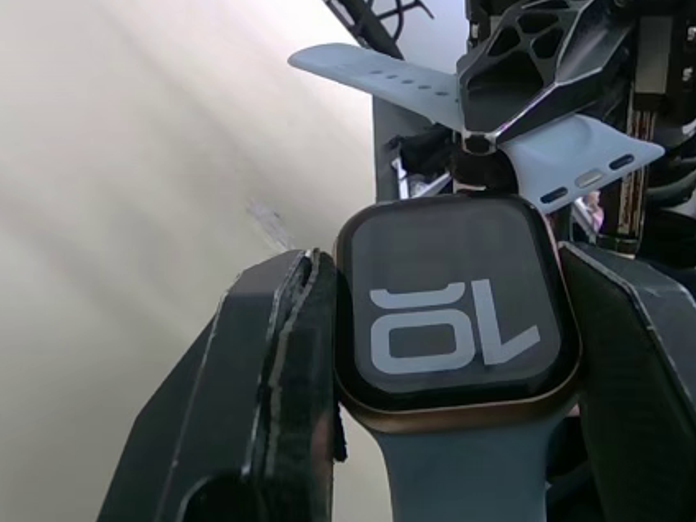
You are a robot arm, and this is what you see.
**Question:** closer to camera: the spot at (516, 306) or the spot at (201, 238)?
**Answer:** the spot at (516, 306)

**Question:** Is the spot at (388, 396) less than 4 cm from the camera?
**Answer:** no

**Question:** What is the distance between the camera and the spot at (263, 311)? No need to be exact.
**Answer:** roughly 8 cm

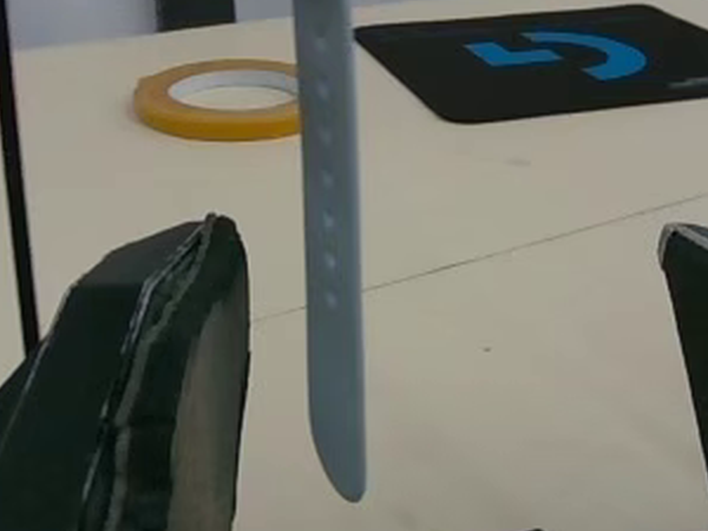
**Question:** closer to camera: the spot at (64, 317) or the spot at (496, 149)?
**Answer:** the spot at (64, 317)

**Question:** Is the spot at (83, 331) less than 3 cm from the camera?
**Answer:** no

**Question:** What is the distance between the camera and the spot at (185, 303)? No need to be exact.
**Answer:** roughly 7 cm

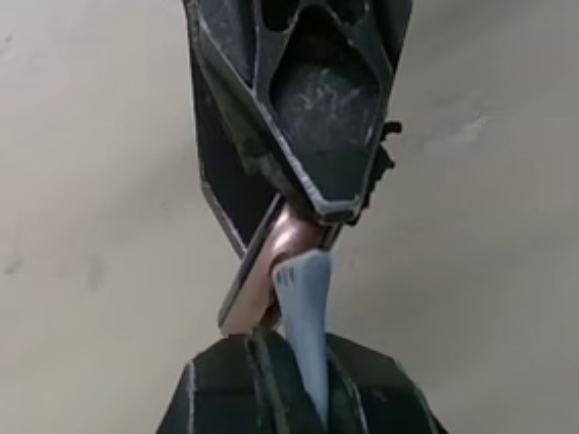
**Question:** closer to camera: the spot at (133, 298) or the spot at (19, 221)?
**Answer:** the spot at (133, 298)

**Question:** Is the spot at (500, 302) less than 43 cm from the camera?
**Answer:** yes

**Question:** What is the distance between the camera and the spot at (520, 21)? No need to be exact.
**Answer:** roughly 28 cm

